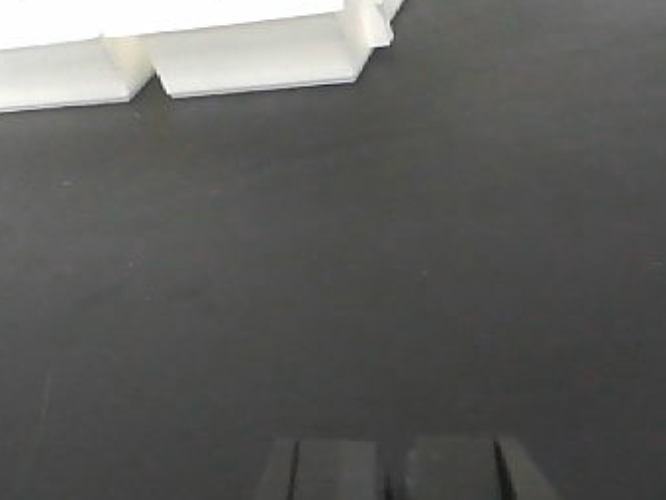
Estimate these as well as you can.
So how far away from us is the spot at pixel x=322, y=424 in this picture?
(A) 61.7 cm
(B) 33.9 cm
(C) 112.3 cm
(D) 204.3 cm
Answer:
(B)
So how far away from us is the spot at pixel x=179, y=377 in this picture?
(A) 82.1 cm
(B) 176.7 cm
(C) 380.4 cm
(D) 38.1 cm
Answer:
(D)
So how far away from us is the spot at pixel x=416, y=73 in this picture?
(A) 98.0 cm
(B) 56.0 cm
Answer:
(B)
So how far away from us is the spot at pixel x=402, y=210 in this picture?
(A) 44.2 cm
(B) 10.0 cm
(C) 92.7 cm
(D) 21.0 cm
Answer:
(A)
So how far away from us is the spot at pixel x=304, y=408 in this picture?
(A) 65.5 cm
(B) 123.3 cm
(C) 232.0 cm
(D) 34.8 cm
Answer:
(D)
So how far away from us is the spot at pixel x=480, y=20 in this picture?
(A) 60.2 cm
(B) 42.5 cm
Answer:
(A)
